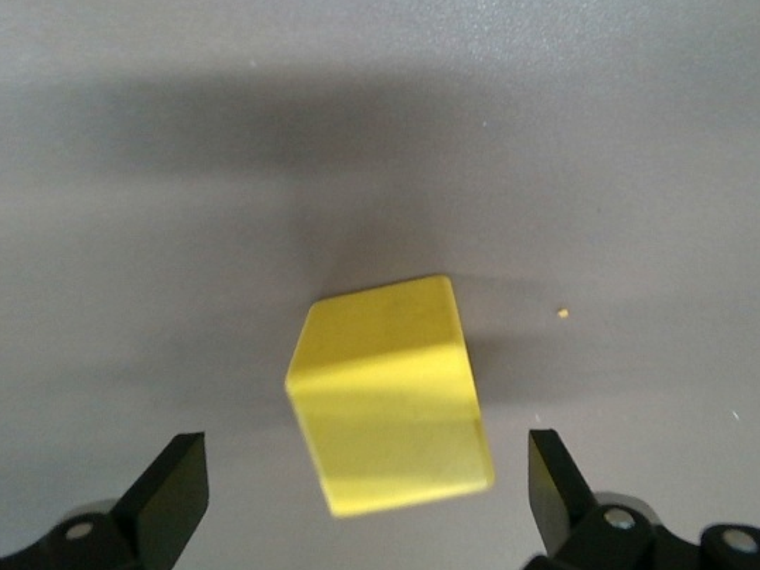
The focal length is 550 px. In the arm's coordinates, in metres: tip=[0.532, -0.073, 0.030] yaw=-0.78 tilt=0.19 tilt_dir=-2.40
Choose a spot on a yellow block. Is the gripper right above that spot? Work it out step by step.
Yellow block: at (394, 395)
Spot straight below the gripper: (368, 440)
Offset right in the image ≈ 0.009 m
Offset up in the image ≈ 0.021 m
Image right, in the arm's axes = (cos(yaw), sin(yaw)) = (cos(-0.78), sin(-0.78)) = (0.711, -0.703)
Image up, in the arm's axes = (-sin(yaw), cos(yaw)) = (0.703, 0.711)
Move = offset right * image right + offset up * image up = 0.009 * (0.711, -0.703) + 0.021 * (0.703, 0.711) = (0.021, 0.009) m
Goal = tip + move = (0.532, -0.073) + (0.021, 0.009) = (0.553, -0.064) m
Distance to move = sqrt(0.021^2 + 0.009^2) = 0.023 m
Lined up (within 0.02 m)? 0.023 >= 0.02, so no
